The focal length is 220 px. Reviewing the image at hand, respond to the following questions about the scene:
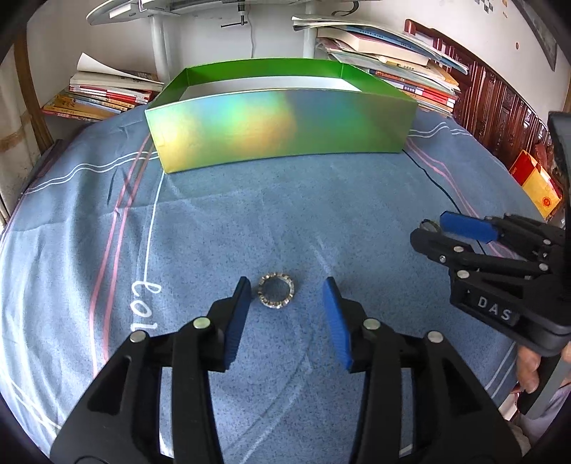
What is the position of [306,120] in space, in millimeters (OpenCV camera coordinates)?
(20, -97, 185)

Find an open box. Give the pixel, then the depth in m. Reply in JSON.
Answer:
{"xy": [278, 125], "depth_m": 0.184}

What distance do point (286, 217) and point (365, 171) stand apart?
0.102 m

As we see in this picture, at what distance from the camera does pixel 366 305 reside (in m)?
0.124

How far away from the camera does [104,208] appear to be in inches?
6.54

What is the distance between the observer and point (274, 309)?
12.2cm

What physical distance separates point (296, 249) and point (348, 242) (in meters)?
0.039

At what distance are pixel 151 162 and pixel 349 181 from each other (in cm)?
21.7

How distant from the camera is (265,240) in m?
0.153

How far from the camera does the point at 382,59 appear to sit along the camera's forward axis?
275mm

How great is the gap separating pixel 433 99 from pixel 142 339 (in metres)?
0.580

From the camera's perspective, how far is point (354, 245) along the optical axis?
153 mm

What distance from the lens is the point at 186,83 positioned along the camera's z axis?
26.6 centimetres

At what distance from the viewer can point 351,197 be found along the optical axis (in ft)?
0.599

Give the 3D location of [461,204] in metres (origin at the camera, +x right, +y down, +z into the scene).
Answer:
(0.197, -0.025, 0.186)

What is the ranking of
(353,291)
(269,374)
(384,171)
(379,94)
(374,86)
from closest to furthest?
(269,374) → (353,291) → (379,94) → (384,171) → (374,86)

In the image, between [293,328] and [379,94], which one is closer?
[293,328]

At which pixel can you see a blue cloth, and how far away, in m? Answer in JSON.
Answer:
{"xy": [250, 221], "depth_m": 0.163}

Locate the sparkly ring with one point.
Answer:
[276, 293]

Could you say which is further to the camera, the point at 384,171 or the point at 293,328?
the point at 384,171
